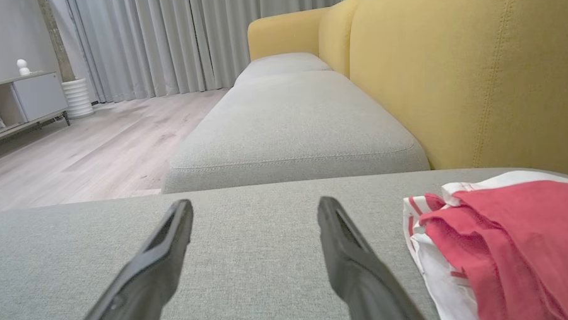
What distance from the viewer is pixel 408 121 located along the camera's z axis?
0.788 meters

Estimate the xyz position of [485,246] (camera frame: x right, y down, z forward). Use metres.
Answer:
(0.110, 0.048, 0.177)

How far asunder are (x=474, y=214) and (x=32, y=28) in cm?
379.4

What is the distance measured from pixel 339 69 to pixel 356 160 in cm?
117.8

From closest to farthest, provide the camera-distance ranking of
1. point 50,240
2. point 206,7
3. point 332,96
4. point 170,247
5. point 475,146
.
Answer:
point 170,247 < point 50,240 < point 475,146 < point 332,96 < point 206,7

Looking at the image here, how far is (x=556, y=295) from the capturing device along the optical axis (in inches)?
5.64

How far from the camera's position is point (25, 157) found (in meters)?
1.913

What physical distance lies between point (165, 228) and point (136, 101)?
3.944m

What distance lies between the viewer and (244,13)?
340.3 cm

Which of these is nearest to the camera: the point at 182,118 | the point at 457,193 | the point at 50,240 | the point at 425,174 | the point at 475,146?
the point at 457,193

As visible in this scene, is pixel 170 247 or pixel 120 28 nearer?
pixel 170 247

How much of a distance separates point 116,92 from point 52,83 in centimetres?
117.1

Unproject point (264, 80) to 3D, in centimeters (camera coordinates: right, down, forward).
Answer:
(-8.7, -34.8, 138.7)

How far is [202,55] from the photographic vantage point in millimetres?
3547

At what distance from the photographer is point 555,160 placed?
1.703ft

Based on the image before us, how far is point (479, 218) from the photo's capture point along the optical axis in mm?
197

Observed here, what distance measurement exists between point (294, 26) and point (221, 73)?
4.022ft

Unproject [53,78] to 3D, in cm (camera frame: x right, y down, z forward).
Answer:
(-199.3, -71.1, 252.5)

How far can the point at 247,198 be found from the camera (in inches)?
15.41

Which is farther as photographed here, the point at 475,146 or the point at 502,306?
the point at 475,146

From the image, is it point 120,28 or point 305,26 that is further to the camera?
point 120,28

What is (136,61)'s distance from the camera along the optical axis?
11.645 ft

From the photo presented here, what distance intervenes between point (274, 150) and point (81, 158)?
1695 millimetres
